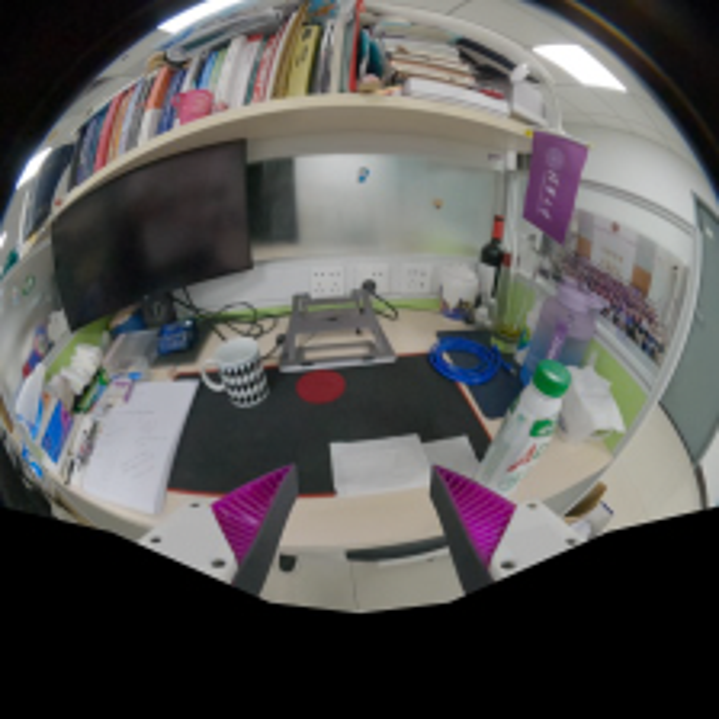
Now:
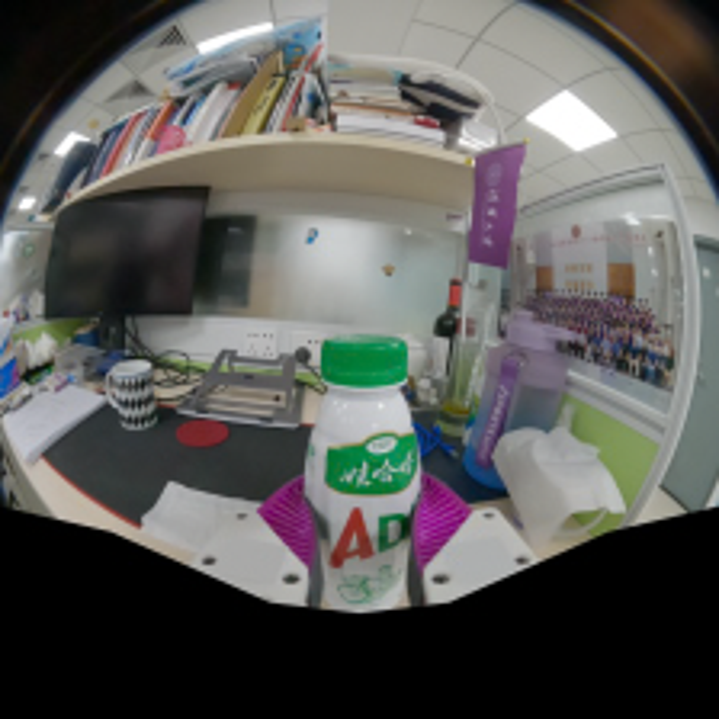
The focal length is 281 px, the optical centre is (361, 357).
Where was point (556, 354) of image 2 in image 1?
[590, 314]
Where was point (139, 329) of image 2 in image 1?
[191, 295]
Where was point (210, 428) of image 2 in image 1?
[325, 379]
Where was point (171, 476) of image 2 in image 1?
[327, 438]
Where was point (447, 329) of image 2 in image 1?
[494, 258]
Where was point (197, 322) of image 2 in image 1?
[256, 272]
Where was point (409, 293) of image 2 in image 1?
[456, 223]
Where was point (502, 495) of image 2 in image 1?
hidden
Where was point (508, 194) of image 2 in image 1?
[570, 184]
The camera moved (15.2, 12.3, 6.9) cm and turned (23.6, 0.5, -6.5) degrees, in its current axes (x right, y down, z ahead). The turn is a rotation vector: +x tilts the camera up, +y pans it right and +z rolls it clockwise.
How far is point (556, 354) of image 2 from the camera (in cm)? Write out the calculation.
Same point in image 1: (590, 314)
Lens distortion: too large to triangulate
Estimated depth: about 27.3 cm
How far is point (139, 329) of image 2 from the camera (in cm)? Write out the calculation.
Same point in image 1: (191, 295)
Lens distortion: too large to triangulate
Estimated depth: about 59.5 cm
